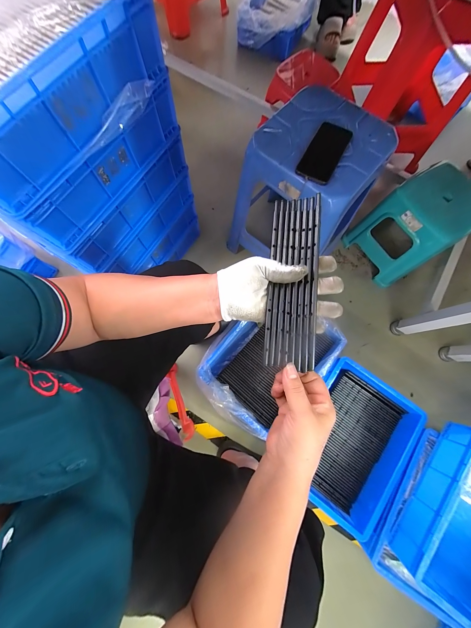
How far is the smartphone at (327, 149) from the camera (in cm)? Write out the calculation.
Edge pixels: (338, 125), (309, 180)
Real span across the view ≈ 13.4 cm
Span in the image = sqrt((338 - 309)^2 + (180 - 125)^2) = 62 px
Focal length ≈ 210 px
Depth = focal length * real span / span in the image = 210 * 13.4 / 62 = 45.4 cm
